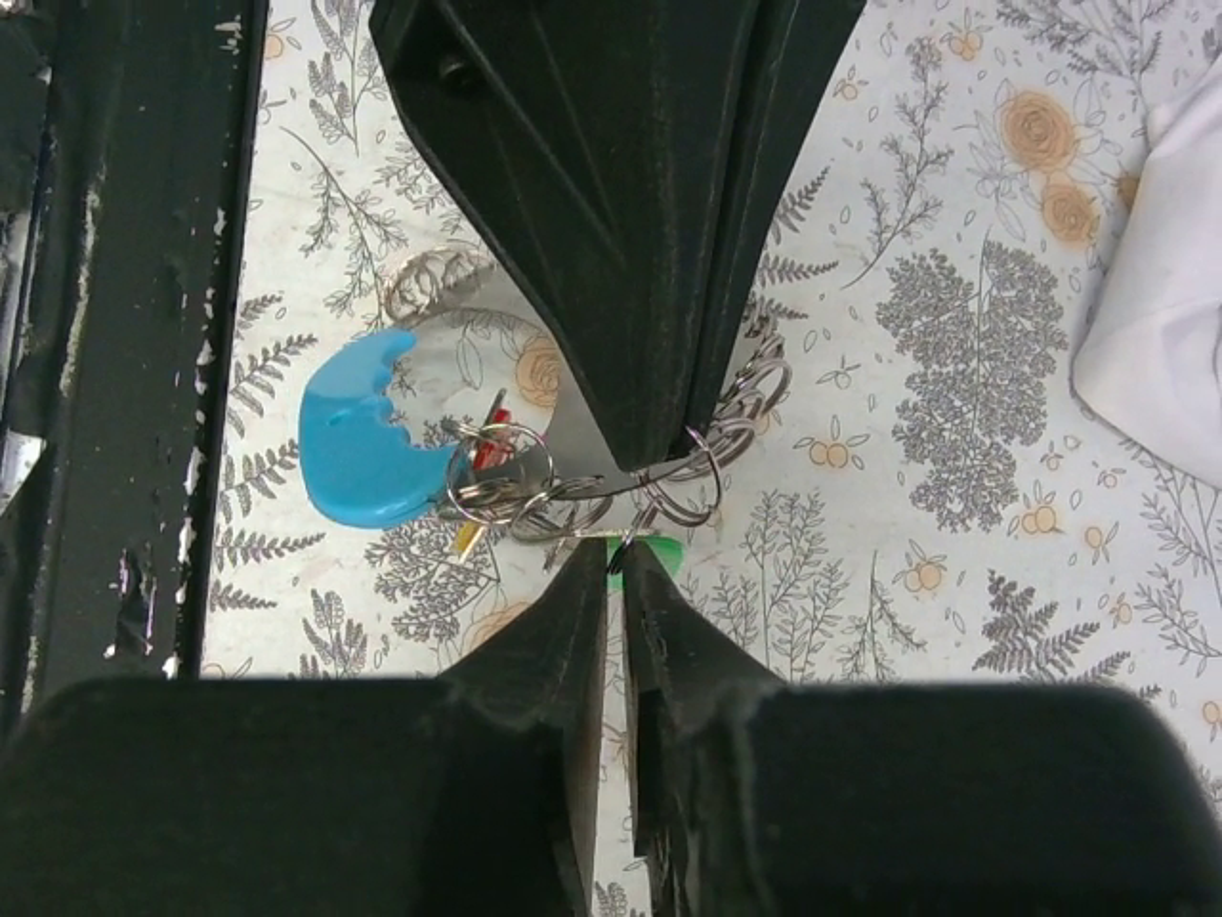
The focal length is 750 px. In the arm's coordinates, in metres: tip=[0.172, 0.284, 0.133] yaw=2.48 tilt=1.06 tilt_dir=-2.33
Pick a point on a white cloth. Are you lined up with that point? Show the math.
White cloth: at (1148, 363)
Going straight down, the gripper lands at: (559, 578)
Gap right in the picture: about 0.232 m
Gap up in the picture: about 0.086 m
Picture right, in the arm's axes = (cos(yaw), sin(yaw)) = (cos(2.48), sin(2.48)) = (-0.789, 0.614)
Picture up, in the arm's axes = (-sin(yaw), cos(yaw)) = (-0.614, -0.789)
Move = gap right * picture right + gap up * picture up = 0.232 * (-0.789, 0.614) + 0.086 * (-0.614, -0.789) = (-0.236, 0.075) m
Target = tip + move = (0.172, 0.284) + (-0.236, 0.075) = (-0.064, 0.359) m
Length of the move = sqrt((-0.236)^2 + 0.075^2) = 0.248 m
Lined up (within 0.02 m)? 0.248 >= 0.02, so no
